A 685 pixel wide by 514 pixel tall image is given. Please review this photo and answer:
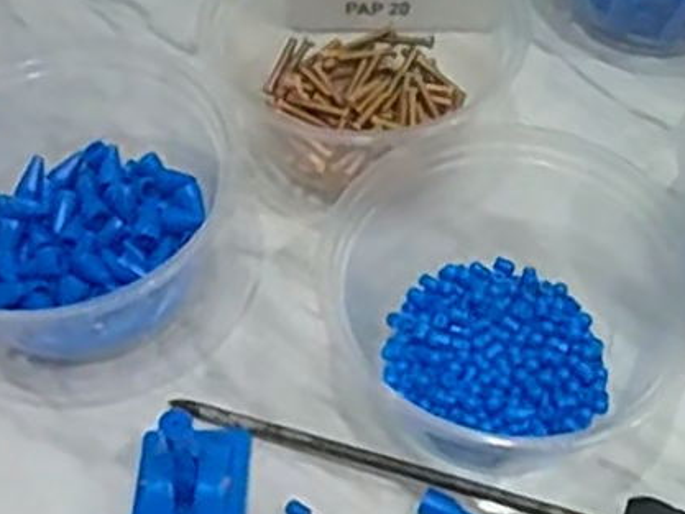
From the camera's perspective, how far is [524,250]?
1.301ft

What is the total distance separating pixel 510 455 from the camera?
0.343 meters

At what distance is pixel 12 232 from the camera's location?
15.04 inches

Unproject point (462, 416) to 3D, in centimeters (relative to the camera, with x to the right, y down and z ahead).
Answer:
(3.9, 5.1, 34.5)

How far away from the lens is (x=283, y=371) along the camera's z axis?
0.369 metres

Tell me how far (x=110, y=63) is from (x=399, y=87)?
0.123 m

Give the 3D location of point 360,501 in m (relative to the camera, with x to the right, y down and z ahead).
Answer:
(0.006, 0.077, 0.342)

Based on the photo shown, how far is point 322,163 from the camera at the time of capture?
0.400m

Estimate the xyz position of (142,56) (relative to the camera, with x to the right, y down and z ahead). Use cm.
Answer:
(-8.4, -8.5, 45.7)

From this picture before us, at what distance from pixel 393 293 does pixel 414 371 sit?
4.2 centimetres

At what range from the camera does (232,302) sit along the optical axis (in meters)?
0.385

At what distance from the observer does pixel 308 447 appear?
34.7 centimetres

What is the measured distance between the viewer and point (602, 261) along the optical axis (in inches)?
15.37

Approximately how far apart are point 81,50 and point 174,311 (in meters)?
0.140

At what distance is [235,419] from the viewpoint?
35.2cm
